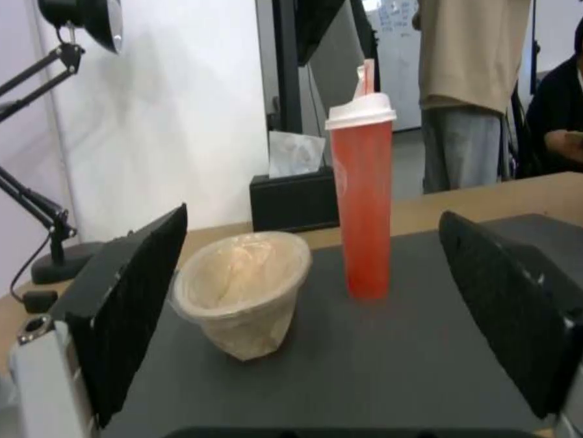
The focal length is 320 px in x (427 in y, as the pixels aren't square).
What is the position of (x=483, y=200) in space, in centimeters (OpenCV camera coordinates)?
(46.2, -3.3, 75.7)

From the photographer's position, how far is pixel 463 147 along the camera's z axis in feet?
3.90

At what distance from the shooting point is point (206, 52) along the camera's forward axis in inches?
31.12

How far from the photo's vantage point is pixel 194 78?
0.80 meters

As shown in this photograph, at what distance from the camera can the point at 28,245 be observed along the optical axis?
0.80m

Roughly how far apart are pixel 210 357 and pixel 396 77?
2.55 meters

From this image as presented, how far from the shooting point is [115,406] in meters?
0.08

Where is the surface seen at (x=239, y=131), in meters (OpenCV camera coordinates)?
(-0.137, -0.172, 0.824)

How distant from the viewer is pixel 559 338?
73mm

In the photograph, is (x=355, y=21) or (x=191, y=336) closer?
(x=191, y=336)

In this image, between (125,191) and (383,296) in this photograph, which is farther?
(125,191)

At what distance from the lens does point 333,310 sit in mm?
408

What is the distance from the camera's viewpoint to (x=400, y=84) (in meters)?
2.53

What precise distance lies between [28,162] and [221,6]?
556mm

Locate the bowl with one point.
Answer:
(244, 299)

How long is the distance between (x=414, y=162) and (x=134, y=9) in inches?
94.87

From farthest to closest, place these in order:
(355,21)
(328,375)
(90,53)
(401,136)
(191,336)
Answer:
(401,136) > (355,21) > (90,53) > (191,336) > (328,375)

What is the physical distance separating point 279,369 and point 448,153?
1.17 meters
